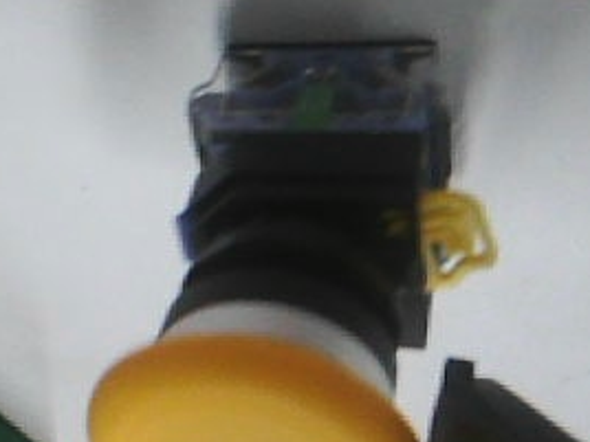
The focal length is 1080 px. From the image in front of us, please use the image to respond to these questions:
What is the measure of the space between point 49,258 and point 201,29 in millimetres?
64

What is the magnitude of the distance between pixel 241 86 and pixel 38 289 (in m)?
0.08

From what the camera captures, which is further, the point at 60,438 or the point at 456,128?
the point at 60,438

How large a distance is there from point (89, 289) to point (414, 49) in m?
0.09

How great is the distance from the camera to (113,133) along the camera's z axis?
18.2 cm

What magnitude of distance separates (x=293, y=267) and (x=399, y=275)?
1.8cm

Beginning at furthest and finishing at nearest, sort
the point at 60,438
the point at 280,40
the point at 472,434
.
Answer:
the point at 60,438 > the point at 280,40 > the point at 472,434

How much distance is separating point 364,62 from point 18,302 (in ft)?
0.33

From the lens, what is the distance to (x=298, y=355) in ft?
0.34

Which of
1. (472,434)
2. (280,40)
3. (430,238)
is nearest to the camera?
(472,434)

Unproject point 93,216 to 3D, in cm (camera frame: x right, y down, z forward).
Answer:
(-3.7, -0.1, 19.6)

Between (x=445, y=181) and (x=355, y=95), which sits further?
(x=445, y=181)

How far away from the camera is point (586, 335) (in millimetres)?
187

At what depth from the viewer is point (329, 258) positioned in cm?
12.3

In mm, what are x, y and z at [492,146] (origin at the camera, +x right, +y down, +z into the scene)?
(29, -11, 167)

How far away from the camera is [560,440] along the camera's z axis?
0.334 feet

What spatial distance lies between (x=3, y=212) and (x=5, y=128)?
20mm

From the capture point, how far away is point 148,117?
178 millimetres

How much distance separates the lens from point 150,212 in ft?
0.63

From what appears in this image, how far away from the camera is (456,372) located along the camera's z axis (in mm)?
122

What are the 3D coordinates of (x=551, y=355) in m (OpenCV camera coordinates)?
(0.043, 0.023, 0.192)

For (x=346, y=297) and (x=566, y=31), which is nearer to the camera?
(x=346, y=297)

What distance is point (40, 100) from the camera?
0.593ft
